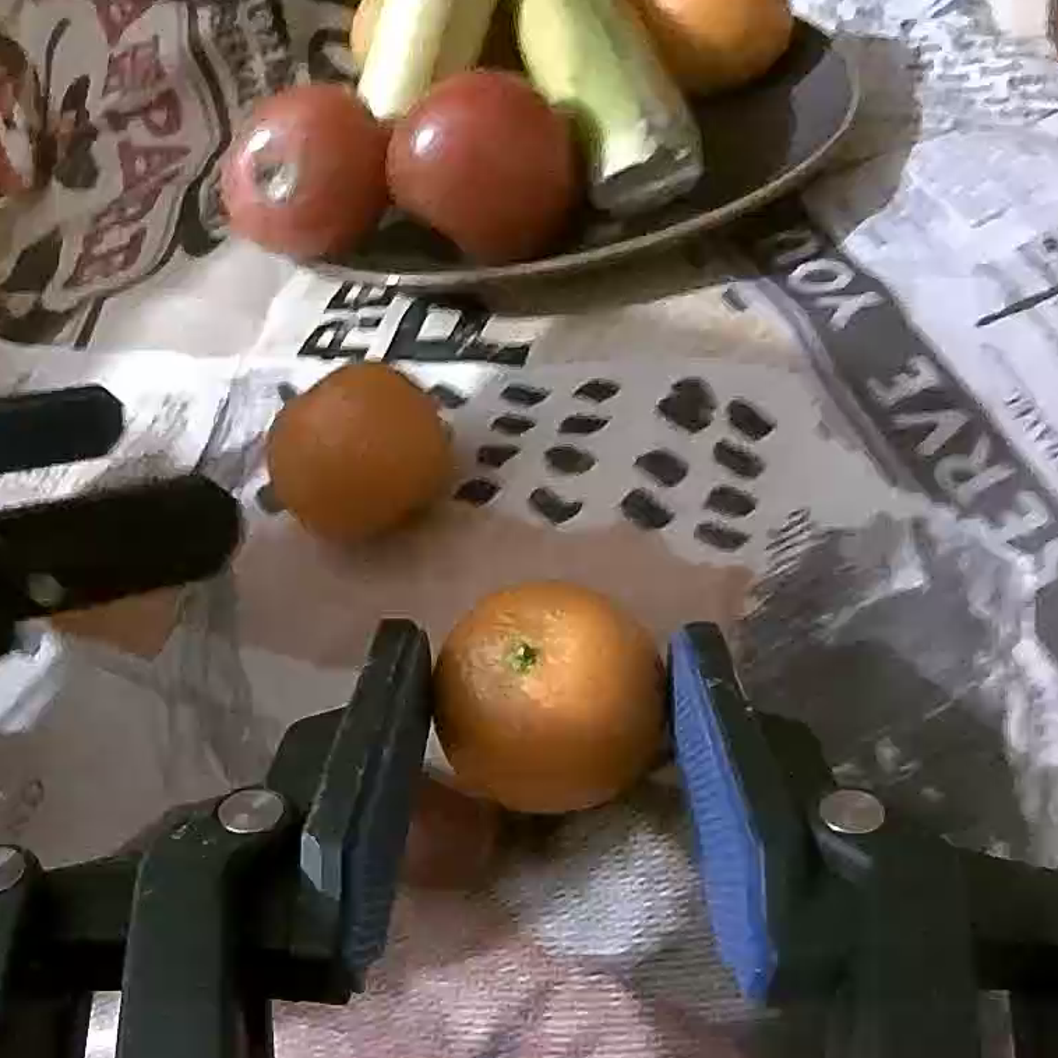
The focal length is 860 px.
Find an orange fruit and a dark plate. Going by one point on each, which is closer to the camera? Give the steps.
Orange fruit: pixel (546, 677), depth: about 11.0 cm
Dark plate: pixel (771, 130), depth: about 23.6 cm
Compare the depths: 11.0 < 23.6
Answer: orange fruit
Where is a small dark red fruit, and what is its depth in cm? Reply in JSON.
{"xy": [304, 173], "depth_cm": 19.9}
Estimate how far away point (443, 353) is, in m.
0.218
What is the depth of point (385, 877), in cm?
7.8
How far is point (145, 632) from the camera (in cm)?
17.5
